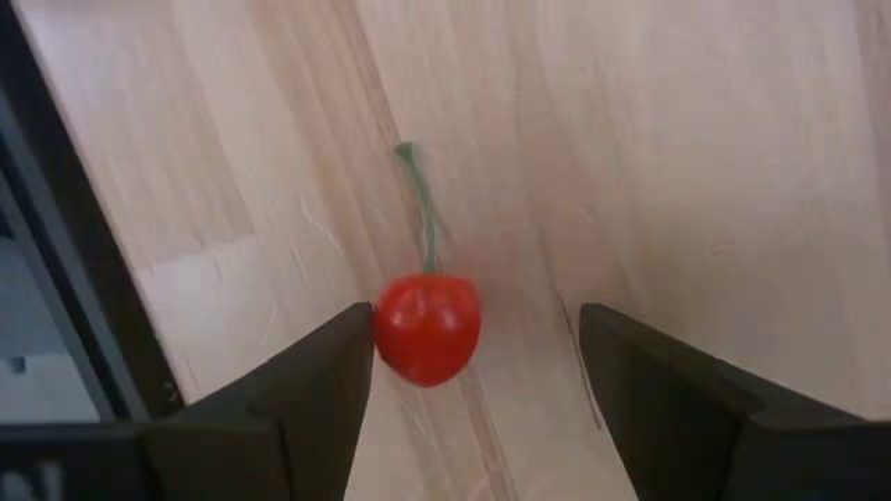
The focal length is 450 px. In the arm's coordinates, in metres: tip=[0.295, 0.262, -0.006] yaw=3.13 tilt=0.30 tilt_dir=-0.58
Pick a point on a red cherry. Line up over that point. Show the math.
Red cherry: pixel (428, 320)
Where the gripper would land: (487, 325)
Gap right in the image ≈ -0.011 m
Gap up in the image ≈ 0.005 m
Image right, in the arm's axes = (cos(yaw), sin(yaw)) = (cos(3.13), sin(3.13)) = (-1.000, 0.012)
Image up, in the arm's axes = (-sin(yaw), cos(yaw)) = (-0.012, -1.000)
Move = gap right * image right + gap up * image up = -0.011 * (-1.000, 0.012) + 0.005 * (-0.012, -1.000) = (0.011, -0.005) m
New position = tip + move = (0.295, 0.262) + (0.011, -0.005) = (0.306, 0.257) m
Distance to move = sqrt(0.011^2 + (-0.005)^2) = 0.012 m
Lined up before the move (within 0.02 m)? 0.012 < 0.02, so yes
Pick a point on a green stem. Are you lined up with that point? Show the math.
Green stem: pixel (407, 146)
Where the gripper would land: (487, 325)
Gap right in the image ≈ -0.021 m
Gap up in the image ≈ 0.043 m
Image right, in the arm's axes = (cos(yaw), sin(yaw)) = (cos(3.13), sin(3.13)) = (-1.000, 0.012)
Image up, in the arm's axes = (-sin(yaw), cos(yaw)) = (-0.012, -1.000)
Move = gap right * image right + gap up * image up = -0.021 * (-1.000, 0.012) + 0.043 * (-0.012, -1.000) = (0.020, -0.043) m
New position = tip + move = (0.295, 0.262) + (0.020, -0.043) = (0.315, 0.219) m
Distance to move = sqrt(0.020^2 + (-0.043)^2) = 0.047 m
Lined up (within 0.02 m)? 0.047 >= 0.02, so no
